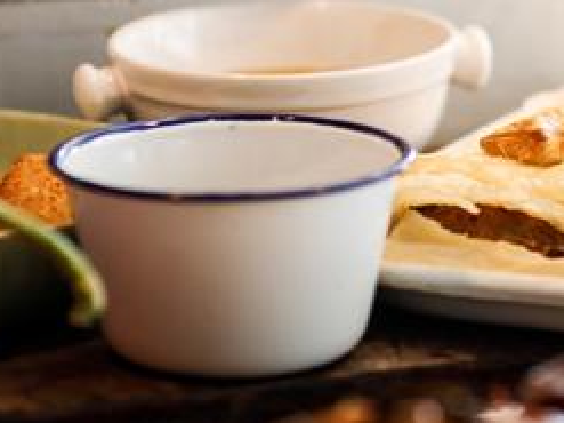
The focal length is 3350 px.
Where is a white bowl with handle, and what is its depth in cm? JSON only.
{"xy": [288, 62], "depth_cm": 105.6}
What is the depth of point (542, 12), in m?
1.132
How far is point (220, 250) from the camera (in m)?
0.908
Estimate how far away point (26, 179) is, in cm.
95.6
